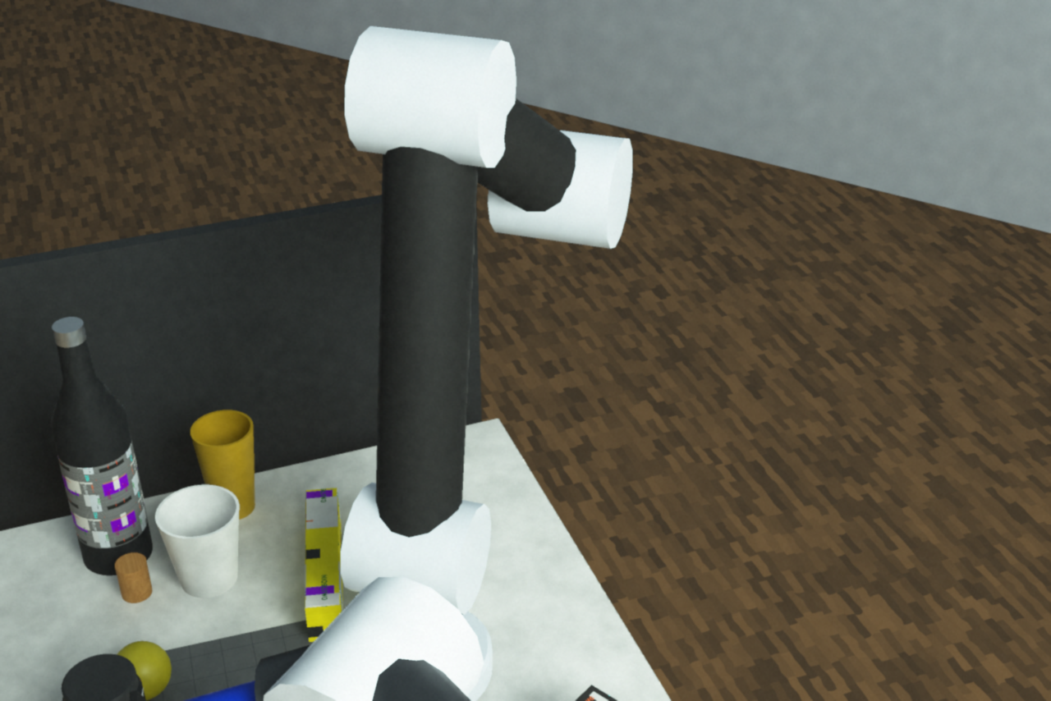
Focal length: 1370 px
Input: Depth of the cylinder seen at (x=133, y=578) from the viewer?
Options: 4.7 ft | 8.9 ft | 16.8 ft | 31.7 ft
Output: 4.7 ft
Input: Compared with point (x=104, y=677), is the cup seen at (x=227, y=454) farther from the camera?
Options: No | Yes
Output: Yes
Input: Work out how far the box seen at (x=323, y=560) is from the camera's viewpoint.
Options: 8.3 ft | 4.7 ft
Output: 4.7 ft
